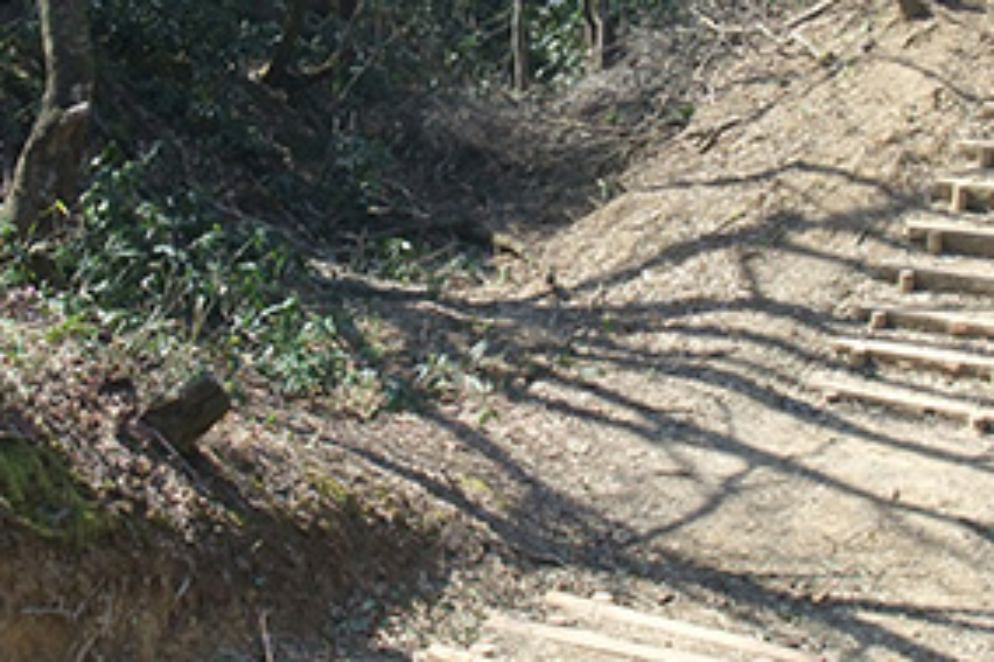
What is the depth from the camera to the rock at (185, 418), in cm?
508.6
